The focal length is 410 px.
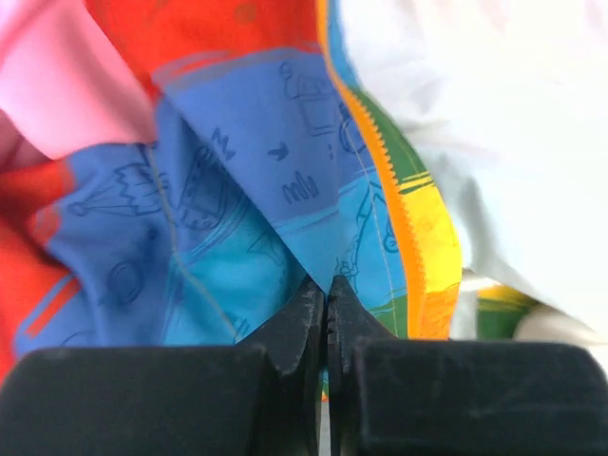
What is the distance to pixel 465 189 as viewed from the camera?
7.64 inches

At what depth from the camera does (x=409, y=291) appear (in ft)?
0.524

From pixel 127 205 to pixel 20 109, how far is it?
0.167 feet

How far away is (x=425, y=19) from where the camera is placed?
195 millimetres

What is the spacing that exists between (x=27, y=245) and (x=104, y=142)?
0.045 m

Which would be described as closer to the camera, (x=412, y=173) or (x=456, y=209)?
(x=412, y=173)

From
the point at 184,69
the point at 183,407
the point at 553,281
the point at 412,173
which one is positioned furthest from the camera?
the point at 553,281

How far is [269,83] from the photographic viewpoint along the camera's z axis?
14.4 centimetres

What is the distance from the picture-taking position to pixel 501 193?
190mm

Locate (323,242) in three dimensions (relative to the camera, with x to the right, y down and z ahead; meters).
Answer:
(0.007, 0.005, 0.139)

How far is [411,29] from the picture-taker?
0.640 ft

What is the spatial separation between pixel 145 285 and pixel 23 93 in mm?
83

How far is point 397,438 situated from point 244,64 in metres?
0.139

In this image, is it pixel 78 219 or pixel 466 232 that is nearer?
pixel 78 219

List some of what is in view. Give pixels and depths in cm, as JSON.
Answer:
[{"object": "orange zipper", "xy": [392, 203], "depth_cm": 16.1}]

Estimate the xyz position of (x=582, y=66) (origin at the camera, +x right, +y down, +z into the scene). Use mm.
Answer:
(123, -71, 172)

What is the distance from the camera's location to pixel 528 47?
7.33 inches

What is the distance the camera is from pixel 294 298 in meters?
0.112
